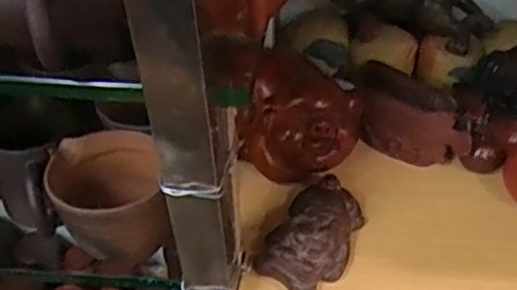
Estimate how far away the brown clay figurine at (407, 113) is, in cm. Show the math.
Endpoints: (360, 95), (471, 147)
Actual span ≈ 10.4 cm
Span in the image = √((471 - 360)² + (147 - 95)²) = 123 px
Focal length ≈ 620 px
Depth = focal length × actual span / span in the image = 620 × 10.4 / 123 = 52.4 cm
